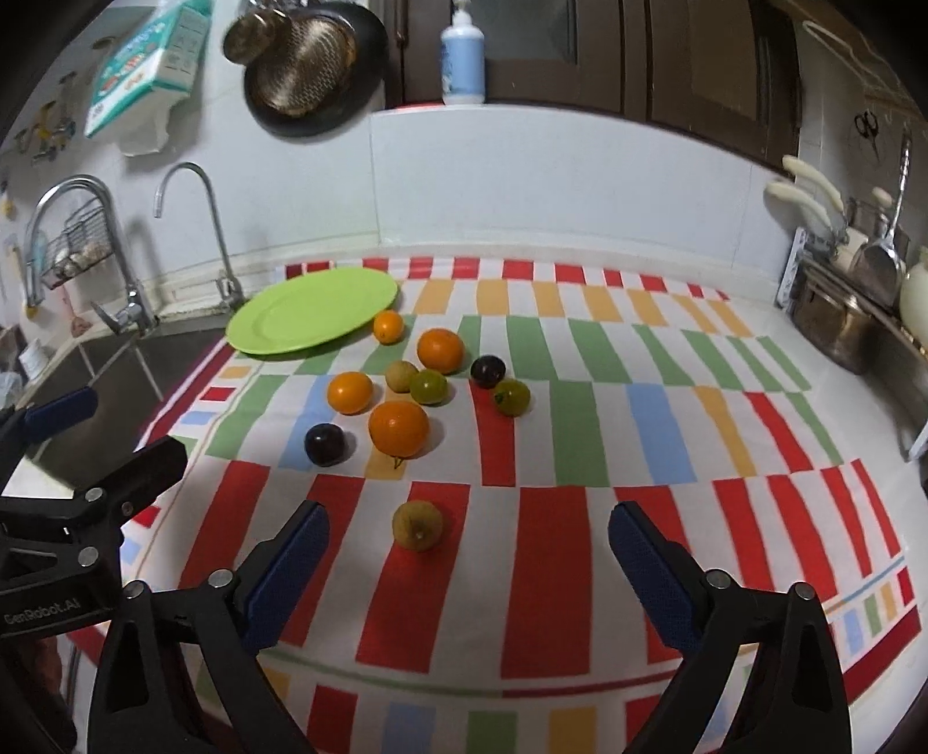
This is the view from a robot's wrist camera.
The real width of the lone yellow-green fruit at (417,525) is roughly 1 inch.
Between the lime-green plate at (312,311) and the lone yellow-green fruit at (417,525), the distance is 13 inches.
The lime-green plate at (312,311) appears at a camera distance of 16 inches.
